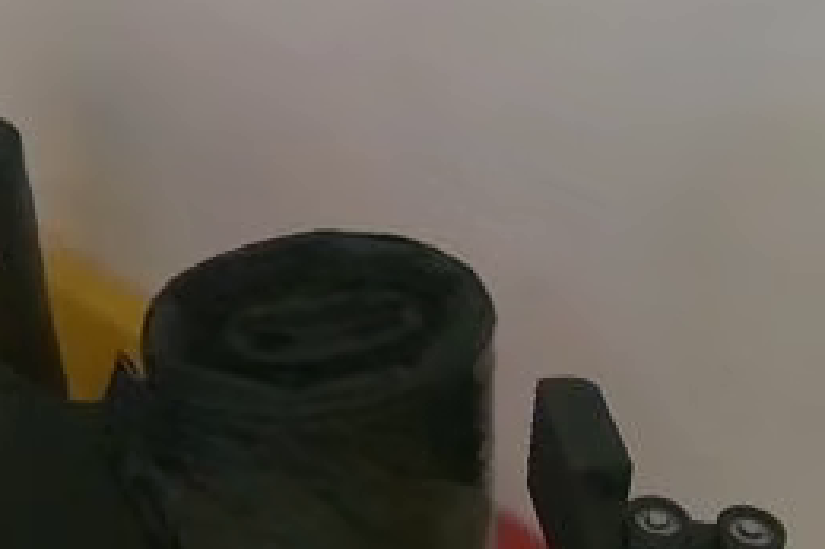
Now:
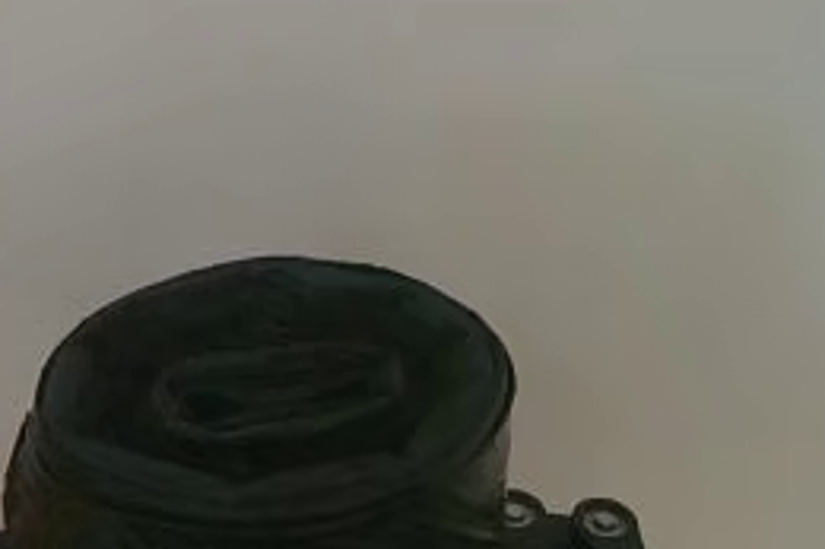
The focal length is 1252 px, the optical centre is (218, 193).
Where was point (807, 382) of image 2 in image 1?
out of view
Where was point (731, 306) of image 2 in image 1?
out of view
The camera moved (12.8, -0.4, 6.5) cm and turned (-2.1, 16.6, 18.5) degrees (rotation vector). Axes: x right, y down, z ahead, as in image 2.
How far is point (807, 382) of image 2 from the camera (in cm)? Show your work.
Match in image 1: out of view, so can't triangulate
Estimated depth: about 20.1 cm
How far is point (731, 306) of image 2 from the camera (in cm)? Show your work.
Match in image 1: out of view, so can't triangulate
Estimated depth: about 19.7 cm
